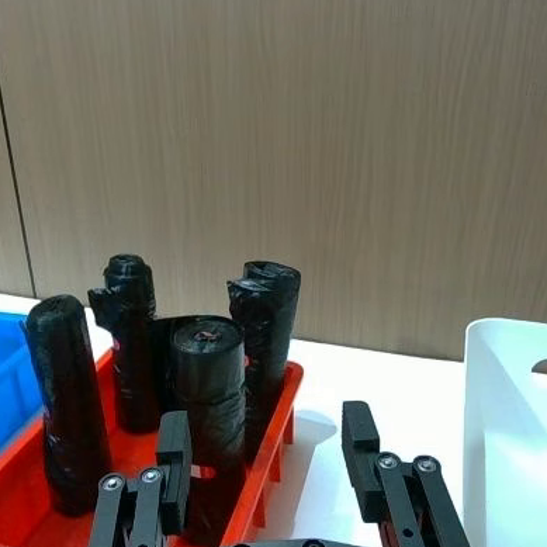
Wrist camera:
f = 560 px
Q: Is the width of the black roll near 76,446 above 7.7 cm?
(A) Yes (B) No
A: (B) No
